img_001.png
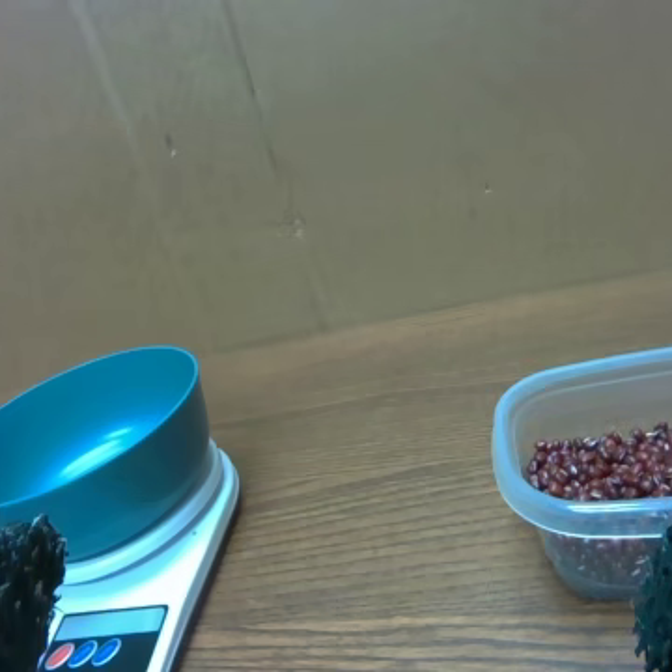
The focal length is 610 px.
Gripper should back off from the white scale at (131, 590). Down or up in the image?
up
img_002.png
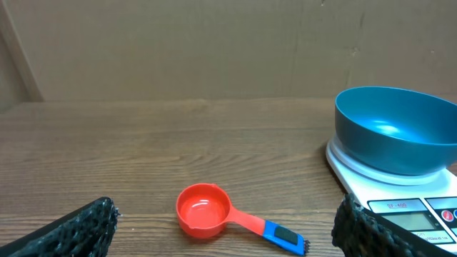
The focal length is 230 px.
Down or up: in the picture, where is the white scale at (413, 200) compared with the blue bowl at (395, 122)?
down
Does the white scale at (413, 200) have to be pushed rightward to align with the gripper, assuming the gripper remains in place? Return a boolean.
false
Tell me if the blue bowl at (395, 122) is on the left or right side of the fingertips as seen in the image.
right
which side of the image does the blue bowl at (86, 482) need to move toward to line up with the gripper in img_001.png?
right
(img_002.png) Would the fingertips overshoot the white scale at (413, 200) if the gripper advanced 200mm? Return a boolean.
true
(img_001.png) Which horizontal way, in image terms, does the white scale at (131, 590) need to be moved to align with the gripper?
right
